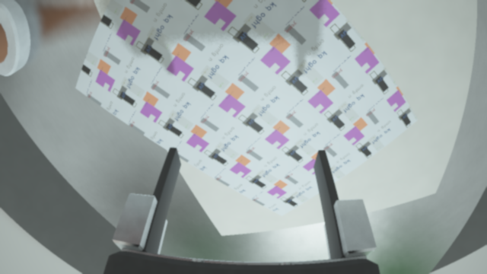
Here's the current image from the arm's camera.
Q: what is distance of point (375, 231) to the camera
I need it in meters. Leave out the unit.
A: 0.338
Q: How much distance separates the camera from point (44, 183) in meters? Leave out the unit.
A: 1.626
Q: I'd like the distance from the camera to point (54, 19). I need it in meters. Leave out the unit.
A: 0.158
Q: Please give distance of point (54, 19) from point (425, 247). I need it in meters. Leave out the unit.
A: 0.754
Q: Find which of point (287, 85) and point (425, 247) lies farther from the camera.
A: point (425, 247)
